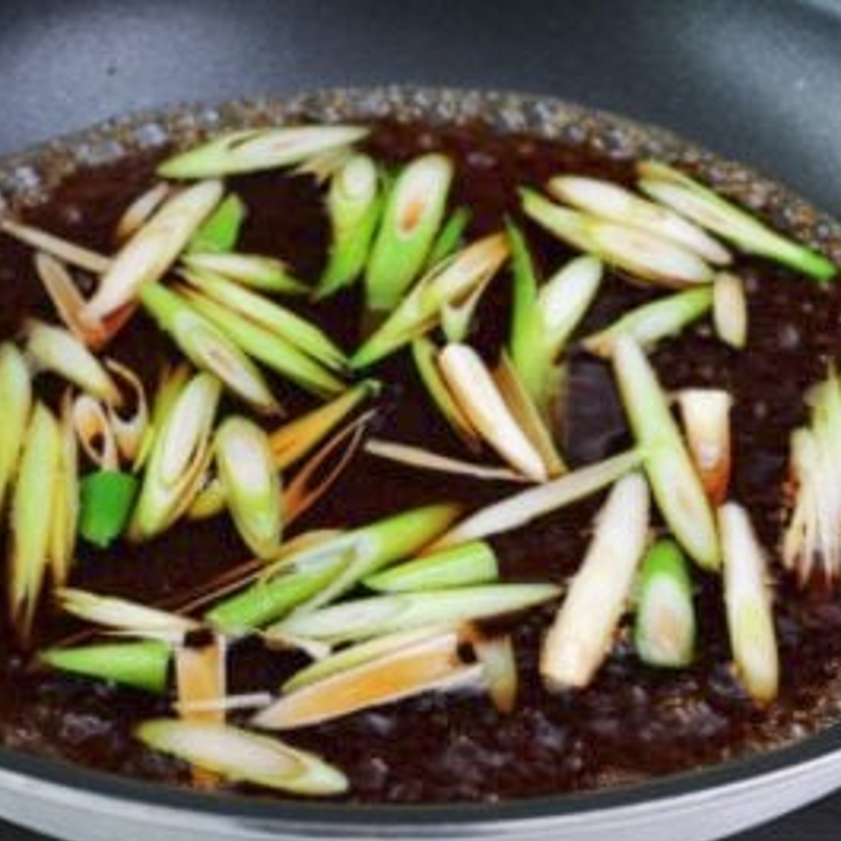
### What length does the white scallion segment near (x=414, y=610) have? [cm]
It's about 4.7 centimetres long.

### Before I do anything, I need to know how wide the green scallion segment near (x=664, y=455) is. [cm]
Just about 0.8 centimetres.

